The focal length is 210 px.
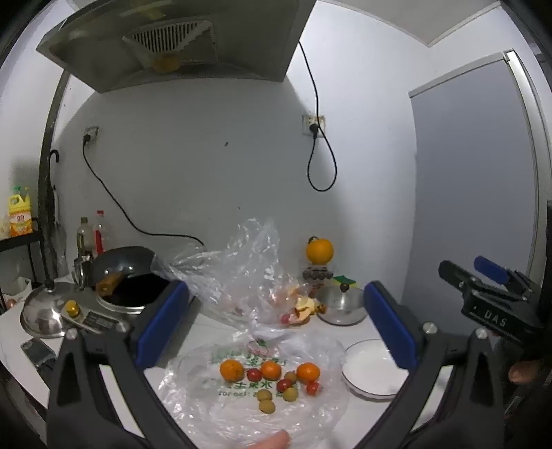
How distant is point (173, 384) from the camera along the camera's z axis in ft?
0.839

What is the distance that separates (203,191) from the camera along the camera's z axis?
29.24 inches

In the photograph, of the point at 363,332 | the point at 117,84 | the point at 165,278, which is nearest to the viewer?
the point at 363,332

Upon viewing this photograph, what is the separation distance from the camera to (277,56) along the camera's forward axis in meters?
0.554

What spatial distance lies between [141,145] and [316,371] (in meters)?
0.918

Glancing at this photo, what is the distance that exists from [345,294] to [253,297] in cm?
26.8

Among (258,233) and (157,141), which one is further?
(157,141)

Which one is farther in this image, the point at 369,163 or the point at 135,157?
the point at 369,163

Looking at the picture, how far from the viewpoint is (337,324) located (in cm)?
51.9

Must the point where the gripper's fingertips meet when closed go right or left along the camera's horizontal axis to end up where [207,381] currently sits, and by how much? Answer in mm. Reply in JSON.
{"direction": "left", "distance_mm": 124}

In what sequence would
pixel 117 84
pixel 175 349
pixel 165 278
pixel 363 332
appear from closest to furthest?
pixel 175 349
pixel 363 332
pixel 165 278
pixel 117 84

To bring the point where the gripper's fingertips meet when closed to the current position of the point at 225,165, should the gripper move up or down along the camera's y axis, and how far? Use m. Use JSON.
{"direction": "up", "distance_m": 0.245}

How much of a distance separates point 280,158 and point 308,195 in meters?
0.177

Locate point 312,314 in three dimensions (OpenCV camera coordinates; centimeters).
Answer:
(11.5, 27.6, 59.1)

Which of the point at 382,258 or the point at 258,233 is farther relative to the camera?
the point at 382,258

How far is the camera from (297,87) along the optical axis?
0.743 metres

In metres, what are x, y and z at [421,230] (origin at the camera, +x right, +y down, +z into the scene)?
(0.528, 0.028, 0.624)

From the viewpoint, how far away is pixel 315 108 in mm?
764

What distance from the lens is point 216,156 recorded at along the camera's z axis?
0.735 metres

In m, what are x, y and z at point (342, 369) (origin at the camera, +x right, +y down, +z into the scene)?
(0.128, 0.276, 0.314)

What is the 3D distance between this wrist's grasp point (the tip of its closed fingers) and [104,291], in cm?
34.4

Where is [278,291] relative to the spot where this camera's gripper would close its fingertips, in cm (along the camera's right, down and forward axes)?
(1.1, 14.3, 39.9)

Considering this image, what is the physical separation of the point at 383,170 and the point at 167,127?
0.930 meters

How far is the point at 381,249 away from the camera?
870 millimetres

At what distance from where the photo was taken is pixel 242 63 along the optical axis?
2.066 feet

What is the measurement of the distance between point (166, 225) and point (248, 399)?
2.175 ft

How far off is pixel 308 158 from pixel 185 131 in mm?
489
